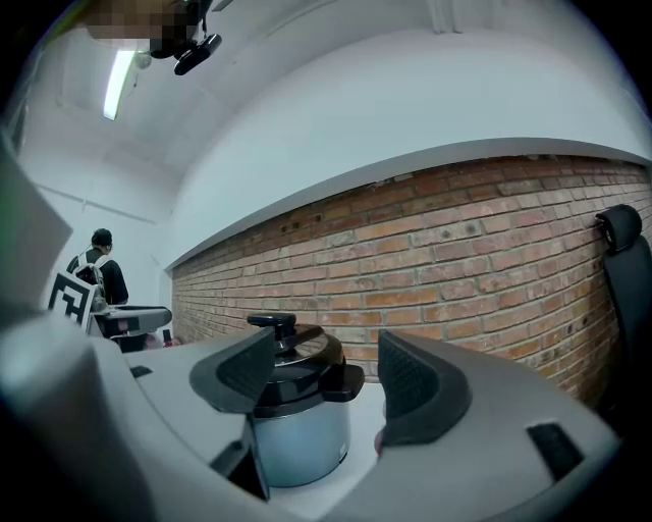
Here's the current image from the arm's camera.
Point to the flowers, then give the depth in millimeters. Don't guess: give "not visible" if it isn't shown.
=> not visible
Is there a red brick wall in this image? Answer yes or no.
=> Yes.
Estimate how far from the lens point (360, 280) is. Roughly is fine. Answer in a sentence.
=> It's about 517 mm away.
